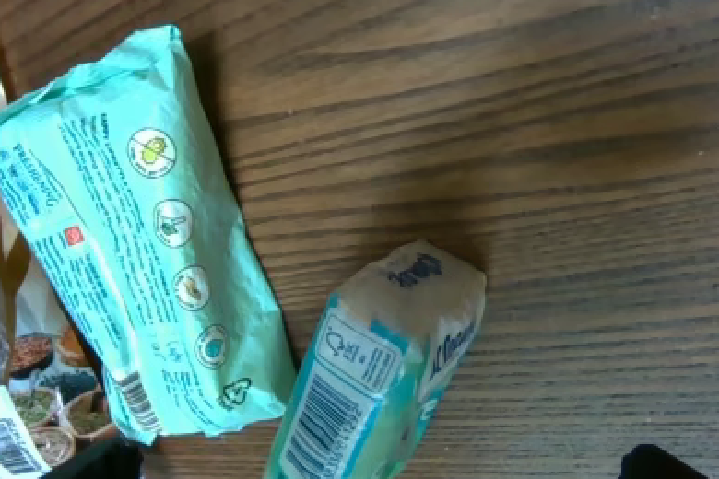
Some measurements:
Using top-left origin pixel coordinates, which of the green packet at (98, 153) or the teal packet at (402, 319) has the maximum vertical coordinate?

the teal packet

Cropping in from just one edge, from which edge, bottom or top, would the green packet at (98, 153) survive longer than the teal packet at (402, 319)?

bottom

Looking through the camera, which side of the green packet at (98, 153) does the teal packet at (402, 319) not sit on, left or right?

left

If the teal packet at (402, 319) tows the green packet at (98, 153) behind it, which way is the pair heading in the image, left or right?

right

